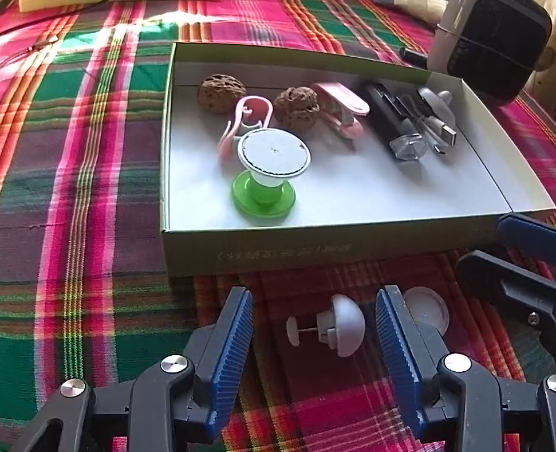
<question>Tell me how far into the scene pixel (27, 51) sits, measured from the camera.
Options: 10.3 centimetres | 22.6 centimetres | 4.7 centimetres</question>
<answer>22.6 centimetres</answer>
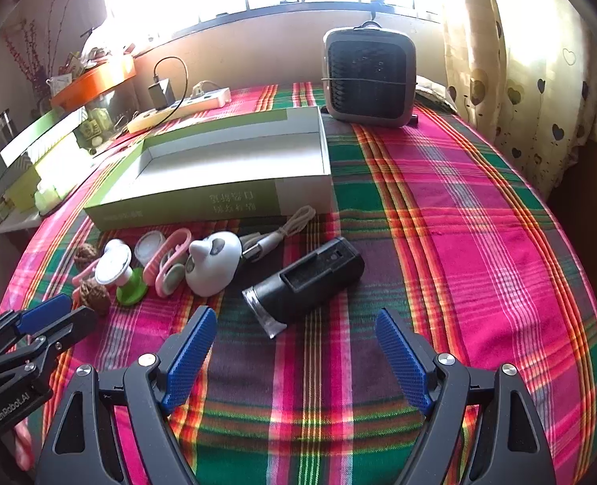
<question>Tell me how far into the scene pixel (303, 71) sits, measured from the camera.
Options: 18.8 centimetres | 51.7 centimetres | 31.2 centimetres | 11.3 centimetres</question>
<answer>51.7 centimetres</answer>
